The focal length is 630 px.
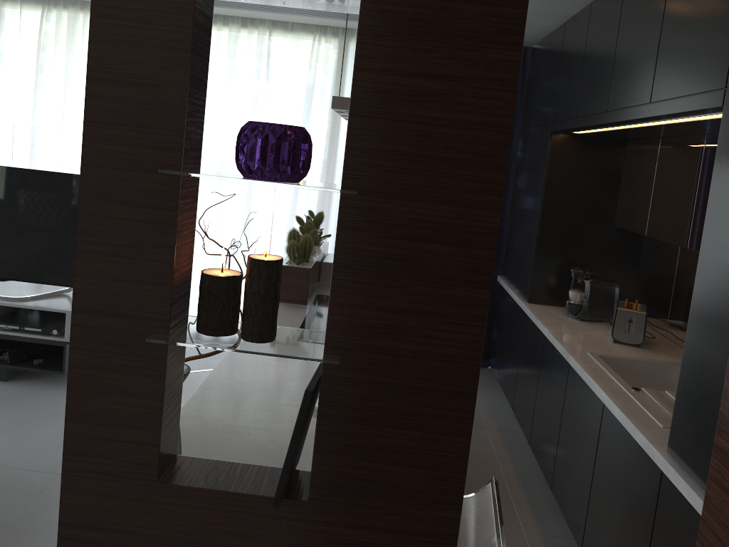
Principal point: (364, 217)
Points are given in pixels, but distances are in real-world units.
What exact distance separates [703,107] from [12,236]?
377 centimetres

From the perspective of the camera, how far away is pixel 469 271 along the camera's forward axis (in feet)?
3.53

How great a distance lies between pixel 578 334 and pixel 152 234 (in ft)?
9.33

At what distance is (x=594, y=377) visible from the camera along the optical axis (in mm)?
2699

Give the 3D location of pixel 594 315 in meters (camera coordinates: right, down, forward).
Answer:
(1.36, 0.58, 3.71)

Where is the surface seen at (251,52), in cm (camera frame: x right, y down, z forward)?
(-90, -132, 502)

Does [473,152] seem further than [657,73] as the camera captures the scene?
No

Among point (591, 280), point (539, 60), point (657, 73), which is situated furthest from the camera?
point (539, 60)

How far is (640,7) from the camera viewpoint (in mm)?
2683

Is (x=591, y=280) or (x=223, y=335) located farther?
(x=591, y=280)

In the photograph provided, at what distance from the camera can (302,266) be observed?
3.39 meters

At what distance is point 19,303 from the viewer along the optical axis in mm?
3734

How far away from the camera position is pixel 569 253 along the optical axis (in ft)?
13.2

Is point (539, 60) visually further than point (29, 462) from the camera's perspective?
Yes

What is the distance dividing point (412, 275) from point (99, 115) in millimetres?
602

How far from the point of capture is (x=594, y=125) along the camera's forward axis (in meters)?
3.16

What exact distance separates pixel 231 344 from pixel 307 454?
0.79m

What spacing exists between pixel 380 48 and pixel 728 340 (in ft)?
4.47

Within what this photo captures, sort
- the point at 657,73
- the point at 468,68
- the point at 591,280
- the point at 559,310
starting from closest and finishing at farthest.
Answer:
the point at 468,68 < the point at 657,73 < the point at 591,280 < the point at 559,310

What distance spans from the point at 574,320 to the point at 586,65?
1474 mm

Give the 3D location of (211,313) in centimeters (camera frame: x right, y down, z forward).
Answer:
(-27, 17, 112)

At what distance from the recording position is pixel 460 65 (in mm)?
1042

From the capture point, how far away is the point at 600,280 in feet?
12.2
